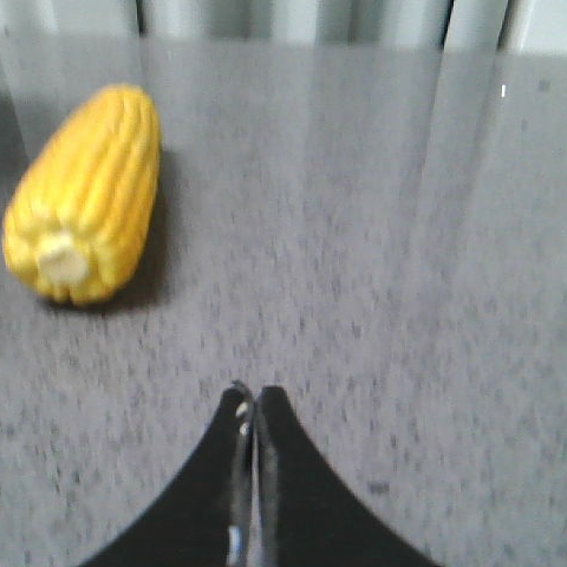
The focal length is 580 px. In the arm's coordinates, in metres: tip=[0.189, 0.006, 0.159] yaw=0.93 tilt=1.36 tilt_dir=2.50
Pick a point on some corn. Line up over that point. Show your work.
Corn: pixel (90, 189)
Spot straight below the gripper: below the picture
Error right in the picture ≈ -0.059 m
Error up in the picture ≈ 0.117 m
Picture right, in the arm's axes = (cos(yaw), sin(yaw)) = (cos(0.93), sin(0.93)) = (0.598, 0.802)
Picture up, in the arm's axes = (-sin(yaw), cos(yaw)) = (-0.802, 0.598)
Move = error right × picture right + error up × picture up = -0.059 × (0.598, 0.802) + 0.117 × (-0.802, 0.598) = (-0.129, 0.023) m
New position = tip + move = (0.189, 0.006) + (-0.129, 0.023) = (0.060, 0.029) m
Distance to move = √((-0.129)² + 0.023²) = 0.131 m
Lined up to begin with (within 0.02 m)? 0.131 ≥ 0.02, so no
